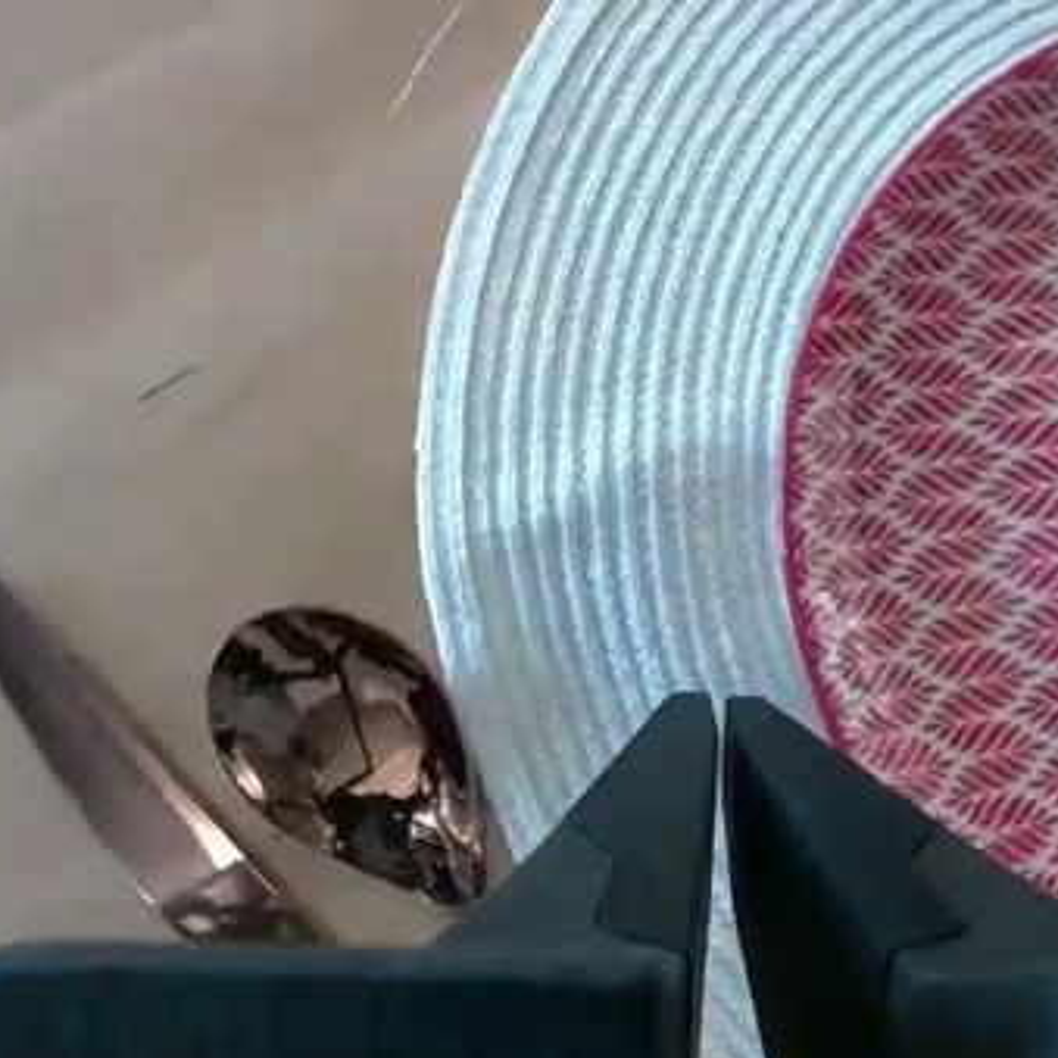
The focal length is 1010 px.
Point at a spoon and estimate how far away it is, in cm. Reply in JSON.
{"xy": [332, 716], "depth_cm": 18.2}
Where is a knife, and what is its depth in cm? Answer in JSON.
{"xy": [207, 878], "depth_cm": 19.5}
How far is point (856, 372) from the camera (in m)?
0.195
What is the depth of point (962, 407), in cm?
20.2
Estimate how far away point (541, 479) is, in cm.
20.1
